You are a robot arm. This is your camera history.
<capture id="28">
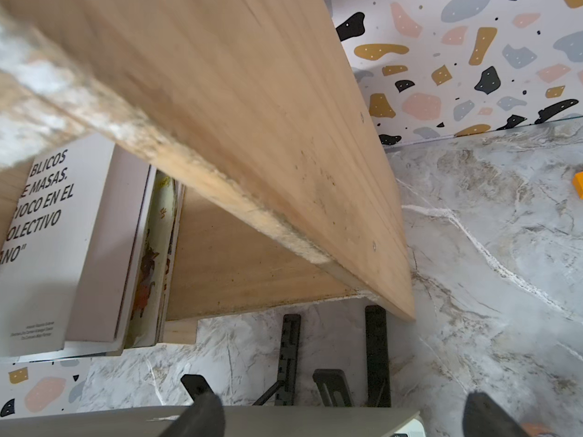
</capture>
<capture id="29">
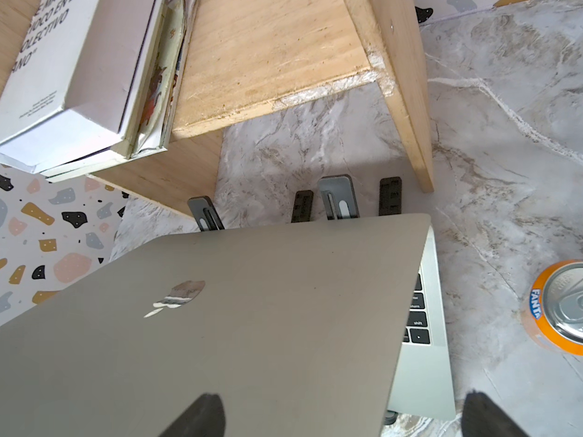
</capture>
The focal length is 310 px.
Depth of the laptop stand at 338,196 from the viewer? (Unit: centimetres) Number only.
26.1
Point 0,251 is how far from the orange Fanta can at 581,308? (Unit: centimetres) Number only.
83.6
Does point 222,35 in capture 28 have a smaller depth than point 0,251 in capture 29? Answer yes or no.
Yes
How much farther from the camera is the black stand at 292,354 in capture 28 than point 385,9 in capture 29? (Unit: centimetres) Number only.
25.3
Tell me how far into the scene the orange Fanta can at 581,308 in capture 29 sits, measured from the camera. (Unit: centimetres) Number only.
18.2
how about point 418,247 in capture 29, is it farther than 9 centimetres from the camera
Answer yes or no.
Yes
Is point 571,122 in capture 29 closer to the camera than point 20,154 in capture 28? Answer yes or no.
No
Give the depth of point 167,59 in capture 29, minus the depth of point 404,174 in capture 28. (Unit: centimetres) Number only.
-14.3
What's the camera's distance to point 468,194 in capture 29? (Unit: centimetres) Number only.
35.5
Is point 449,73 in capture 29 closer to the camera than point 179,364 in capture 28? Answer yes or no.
Yes
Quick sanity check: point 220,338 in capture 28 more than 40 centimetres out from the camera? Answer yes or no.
Yes
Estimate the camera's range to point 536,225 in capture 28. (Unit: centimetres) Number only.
36.5
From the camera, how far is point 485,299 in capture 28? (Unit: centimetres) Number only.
36.7
